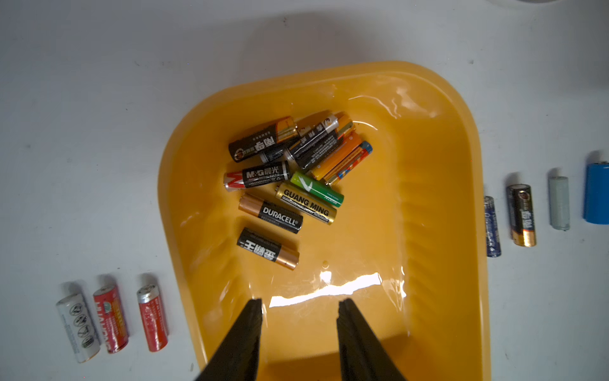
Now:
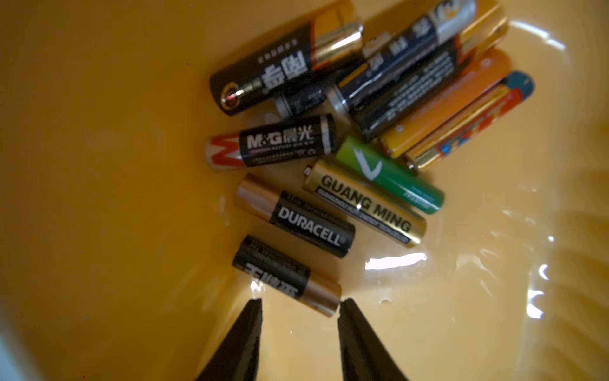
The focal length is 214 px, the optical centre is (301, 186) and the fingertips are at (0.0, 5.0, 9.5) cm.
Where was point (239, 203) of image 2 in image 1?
[241, 207]
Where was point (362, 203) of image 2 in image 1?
[304, 202]
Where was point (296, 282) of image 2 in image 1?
[274, 249]
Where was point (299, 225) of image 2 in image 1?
[274, 216]
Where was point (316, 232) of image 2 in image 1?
[282, 219]
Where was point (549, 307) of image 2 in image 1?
[405, 253]
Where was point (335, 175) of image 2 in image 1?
[290, 189]
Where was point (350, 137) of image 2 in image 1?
[296, 171]
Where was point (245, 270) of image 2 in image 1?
[245, 244]
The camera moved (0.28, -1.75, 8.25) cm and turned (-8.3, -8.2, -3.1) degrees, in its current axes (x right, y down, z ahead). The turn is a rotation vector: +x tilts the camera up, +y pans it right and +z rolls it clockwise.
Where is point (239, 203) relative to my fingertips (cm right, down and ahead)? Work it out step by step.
Match in image 1: (241, 207)
Lens distortion: small
With the camera's turn undone = (241, 207) rotated by (8.3, 8.2, 3.1) degrees = (273, 173)
Parallax in x = 273 − 239 = 34 px
Pixels from centre = 273 − 301 = -28 px
Depth = (focal length × move right − pixels from centre × move ahead) / parallax = (214 × 0.28 − (-28) × 8.25) / 34 = (59.92 − (-231)) / 34 = 290.92 / 34 = 8.6 cm
Right of the camera = (x − centre x) × depth / focal length = (239 − 301) × 8.6 / 214 = -2.5 cm
Down from the camera = (y − centre y) × depth / focal length = (203 − 186) × 8.6 / 214 = 0.7 cm
Offset = (right, down, depth) − fingertips = (-2.5, 0.7, 8.6) − (0.0, 5.0, 9.5) = (-2.5, -4.3, -0.9) cm
Between the fingers? no
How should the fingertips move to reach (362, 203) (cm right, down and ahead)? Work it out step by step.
Match in image 1: (304, 202)
Lens distortion: small
With the camera's turn undone = (304, 202) rotated by (8.3, 8.2, 3.1) degrees = (335, 172)
Parallax in y = 172 − 203 = -31 px
Pixels from centre = 172 − 186 = -14 px
Depth = (focal length × move down − pixels from centre × move ahead) / parallax = (214 × (-1.75) − (-14) × 8.25) / (-31) = (-374.5 − (-115.5)) / (-31) = -259 / (-31) = 8.4 cm
Right of the camera = (x − centre x) × depth / focal length = (362 − 301) × 8.4 / 214 = 2.4 cm
Down from the camera = (y − centre y) × depth / focal length = (203 − 186) × 8.4 / 214 = 0.7 cm
Offset = (right, down, depth) − fingertips = (2.4, 0.7, 8.4) − (0.0, 5.0, 9.5) = (2.4, -4.3, -1.1) cm
Between the fingers? no
